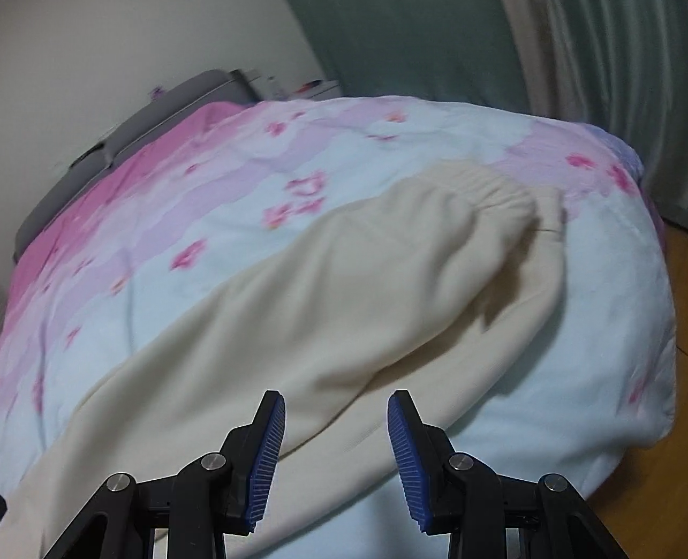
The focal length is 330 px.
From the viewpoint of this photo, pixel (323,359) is 222 millimeters away.
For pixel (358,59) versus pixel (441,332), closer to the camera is pixel (441,332).
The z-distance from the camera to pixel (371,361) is 206 millimeters.
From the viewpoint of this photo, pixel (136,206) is 771 millimeters away.
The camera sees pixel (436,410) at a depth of 173 millimeters.
